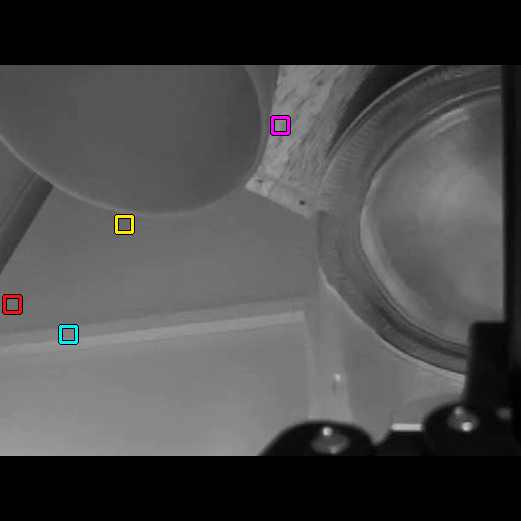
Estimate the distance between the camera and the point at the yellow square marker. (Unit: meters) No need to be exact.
Estimated at 0.66 m.
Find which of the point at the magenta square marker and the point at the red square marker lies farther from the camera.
It's the point at the red square marker.
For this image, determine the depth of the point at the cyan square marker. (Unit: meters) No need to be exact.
About 0.59 m.
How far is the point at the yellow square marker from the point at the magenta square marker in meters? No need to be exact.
0.35 m or so.
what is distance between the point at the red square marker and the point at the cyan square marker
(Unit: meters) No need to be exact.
Just about 0.07 m.
